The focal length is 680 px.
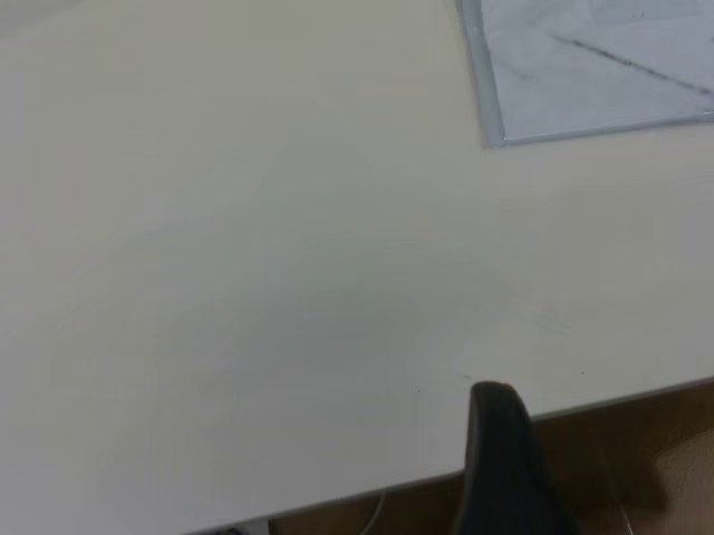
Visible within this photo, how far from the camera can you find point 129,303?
20.24 inches

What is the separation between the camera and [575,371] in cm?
48.2

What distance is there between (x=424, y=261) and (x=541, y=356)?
11.1cm

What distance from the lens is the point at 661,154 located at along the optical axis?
0.55m

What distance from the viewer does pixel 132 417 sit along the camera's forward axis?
0.48 metres

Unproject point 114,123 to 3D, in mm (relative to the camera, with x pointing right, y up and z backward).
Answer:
(-212, 130, -584)

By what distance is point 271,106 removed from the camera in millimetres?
587

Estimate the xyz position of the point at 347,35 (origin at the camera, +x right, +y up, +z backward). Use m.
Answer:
(-0.015, 0.216, -0.616)

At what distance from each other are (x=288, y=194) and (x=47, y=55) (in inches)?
10.55

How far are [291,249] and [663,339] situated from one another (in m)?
0.28

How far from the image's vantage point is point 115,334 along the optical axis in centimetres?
50.4

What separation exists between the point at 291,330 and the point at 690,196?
32.5 cm

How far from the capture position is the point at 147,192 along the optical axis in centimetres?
55.4

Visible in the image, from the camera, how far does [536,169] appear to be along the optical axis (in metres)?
0.55

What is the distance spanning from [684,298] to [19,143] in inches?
21.36

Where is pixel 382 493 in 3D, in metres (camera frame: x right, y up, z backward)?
(0.012, -0.145, -0.456)

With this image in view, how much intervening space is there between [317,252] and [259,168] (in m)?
0.09

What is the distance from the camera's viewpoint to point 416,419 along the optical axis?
47.1cm
